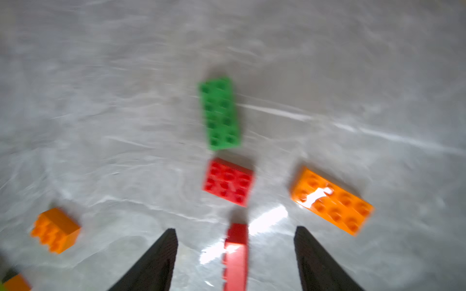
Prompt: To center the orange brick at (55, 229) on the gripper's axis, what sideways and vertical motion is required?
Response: The gripper should go 23.5 cm to the left and 10.3 cm down.

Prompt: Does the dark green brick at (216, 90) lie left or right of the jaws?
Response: For the dark green brick at (216, 90), it's left.

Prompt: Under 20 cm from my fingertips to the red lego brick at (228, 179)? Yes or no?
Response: Yes.

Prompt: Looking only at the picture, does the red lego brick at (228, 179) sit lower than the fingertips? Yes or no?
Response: No.

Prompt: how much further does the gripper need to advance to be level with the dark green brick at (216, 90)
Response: 10.0 cm in the pointing direction.

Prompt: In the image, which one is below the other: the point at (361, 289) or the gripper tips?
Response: The point at (361, 289) appears below the gripper tips in the image.

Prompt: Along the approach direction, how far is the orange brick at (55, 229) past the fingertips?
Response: Roughly 8.3 cm.

